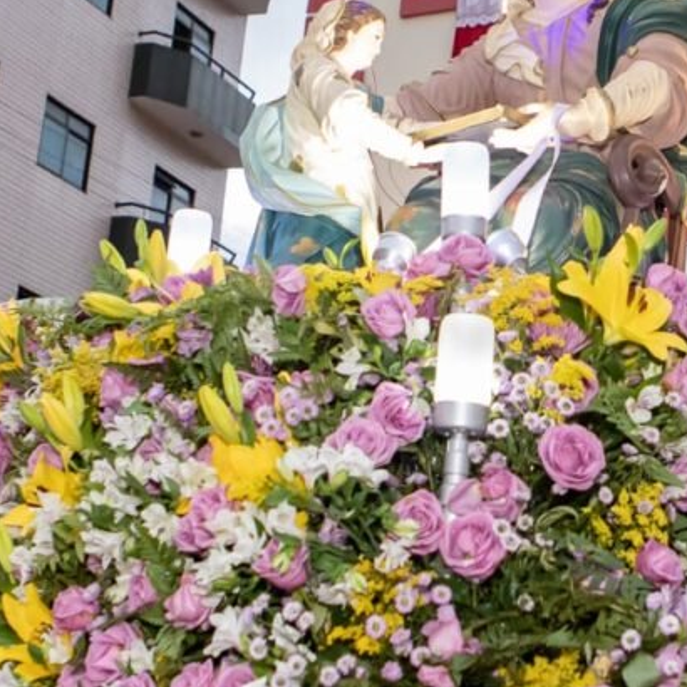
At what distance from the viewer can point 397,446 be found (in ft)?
9.24

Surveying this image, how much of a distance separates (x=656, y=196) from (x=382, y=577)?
233 cm

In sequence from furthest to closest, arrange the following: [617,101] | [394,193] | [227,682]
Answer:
[394,193]
[617,101]
[227,682]

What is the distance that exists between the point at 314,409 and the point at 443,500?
259 millimetres

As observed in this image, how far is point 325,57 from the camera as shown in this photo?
4.99m

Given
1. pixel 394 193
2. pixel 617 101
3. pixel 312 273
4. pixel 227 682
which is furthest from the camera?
pixel 394 193

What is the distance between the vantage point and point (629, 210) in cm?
467

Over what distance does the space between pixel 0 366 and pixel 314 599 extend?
1.09 metres

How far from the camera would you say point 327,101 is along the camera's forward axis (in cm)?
491

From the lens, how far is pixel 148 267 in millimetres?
3390

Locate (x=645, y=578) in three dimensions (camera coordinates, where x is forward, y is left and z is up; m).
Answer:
(2.78, -0.48, -0.37)

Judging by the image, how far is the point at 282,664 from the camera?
2.60 meters

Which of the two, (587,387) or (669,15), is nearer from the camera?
(587,387)

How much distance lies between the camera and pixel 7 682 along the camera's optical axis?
2.81 metres

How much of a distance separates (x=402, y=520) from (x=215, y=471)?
0.32 metres

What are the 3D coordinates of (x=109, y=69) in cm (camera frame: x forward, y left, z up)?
(2076, 277, 325)

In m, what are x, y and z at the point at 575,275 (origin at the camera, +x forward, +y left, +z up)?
(3.02, -0.40, 0.12)

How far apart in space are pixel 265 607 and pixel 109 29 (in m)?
18.7

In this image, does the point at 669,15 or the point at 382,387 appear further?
the point at 669,15

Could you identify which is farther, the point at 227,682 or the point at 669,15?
the point at 669,15

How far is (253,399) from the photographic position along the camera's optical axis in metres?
2.95

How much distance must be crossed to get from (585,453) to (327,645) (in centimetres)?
50

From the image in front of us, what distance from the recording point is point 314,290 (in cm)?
305
